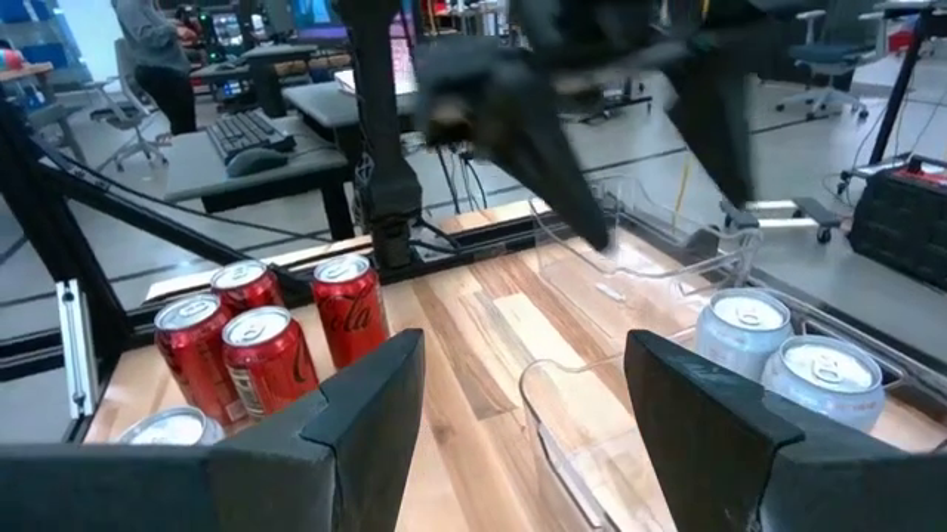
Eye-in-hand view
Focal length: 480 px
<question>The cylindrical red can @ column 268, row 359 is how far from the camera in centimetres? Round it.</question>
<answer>39 centimetres</answer>
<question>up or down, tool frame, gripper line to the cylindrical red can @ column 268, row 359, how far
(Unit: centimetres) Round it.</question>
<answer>down: 15 centimetres</answer>
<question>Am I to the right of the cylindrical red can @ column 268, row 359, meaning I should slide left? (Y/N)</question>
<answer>Y</answer>
